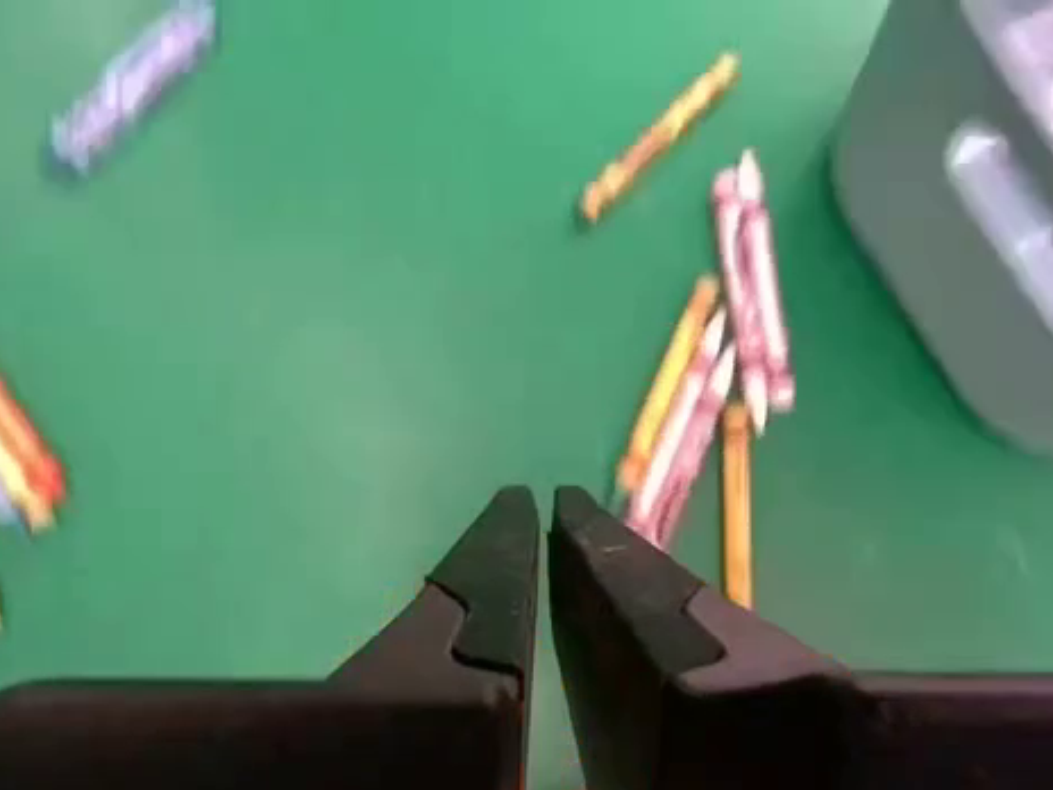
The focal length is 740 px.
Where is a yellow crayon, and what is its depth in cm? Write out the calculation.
Pixel: (711, 82)
Edge pixels: (583, 212), (737, 58)
Size in the image = √((737 − 583)² + (212 − 58)²) = 218 px
True size ≈ 8.4 cm
Depth = focal length × true size ÷ size in the image = 740 × 8.4 ÷ 218 = 28.5 cm
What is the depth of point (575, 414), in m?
0.267
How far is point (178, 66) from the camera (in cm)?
29.8
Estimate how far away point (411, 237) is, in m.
0.281
